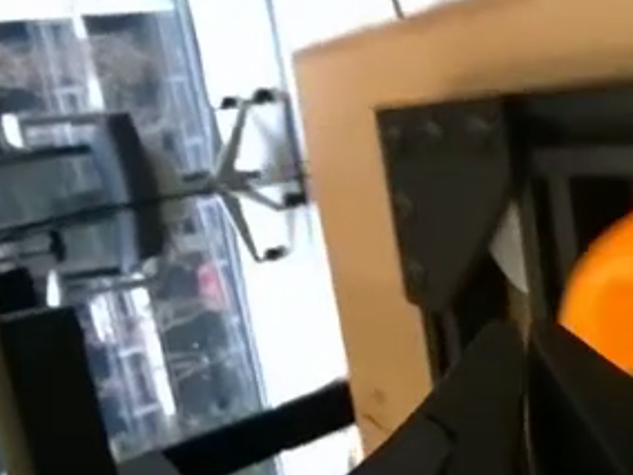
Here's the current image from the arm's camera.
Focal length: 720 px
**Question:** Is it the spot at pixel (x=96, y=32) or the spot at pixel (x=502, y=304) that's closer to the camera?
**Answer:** spot at pixel (x=502, y=304)

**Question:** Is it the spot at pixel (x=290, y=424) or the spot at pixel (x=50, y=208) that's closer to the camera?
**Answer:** spot at pixel (x=290, y=424)

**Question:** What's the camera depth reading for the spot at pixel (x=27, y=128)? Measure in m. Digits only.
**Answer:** 2.87

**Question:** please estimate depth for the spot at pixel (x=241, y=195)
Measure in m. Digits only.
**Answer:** 2.65

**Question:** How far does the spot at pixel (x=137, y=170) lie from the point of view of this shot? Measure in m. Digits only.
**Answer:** 2.50

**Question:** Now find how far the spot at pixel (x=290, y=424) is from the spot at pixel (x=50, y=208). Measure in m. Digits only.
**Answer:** 1.72

